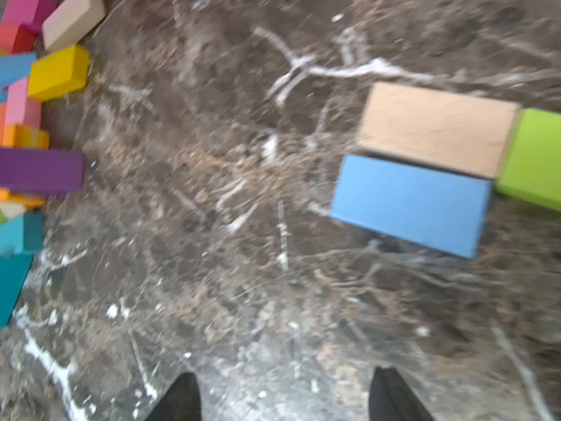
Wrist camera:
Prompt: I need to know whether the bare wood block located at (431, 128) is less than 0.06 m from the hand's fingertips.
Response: Nope

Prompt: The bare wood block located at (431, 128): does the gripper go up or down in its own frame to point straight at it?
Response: Up

